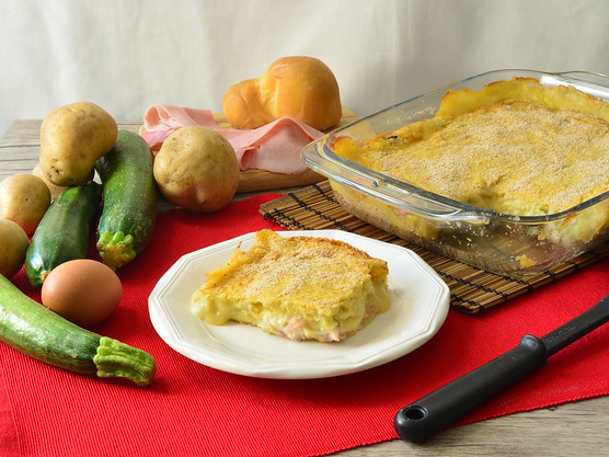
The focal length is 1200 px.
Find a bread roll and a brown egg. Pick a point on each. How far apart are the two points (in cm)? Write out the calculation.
Bread roll: at (286, 95), depth ≈ 113.8 cm
Brown egg: at (82, 292), depth ≈ 80.7 cm
Offset in the image plane ≈ 20.8 cm
Depth offset = 113.8 - 80.7 = 33.1 cm
Straight-line distance = √(offset in the image plane² + depth offset²) = √(20.8² + 33.1²) = 39.1 cm
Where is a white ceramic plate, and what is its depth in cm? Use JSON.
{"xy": [305, 355], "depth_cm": 77.0}
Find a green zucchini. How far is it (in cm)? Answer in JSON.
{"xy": [126, 200], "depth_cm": 92.9}
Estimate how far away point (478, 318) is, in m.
0.831
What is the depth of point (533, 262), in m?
0.859
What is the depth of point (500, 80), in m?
1.075
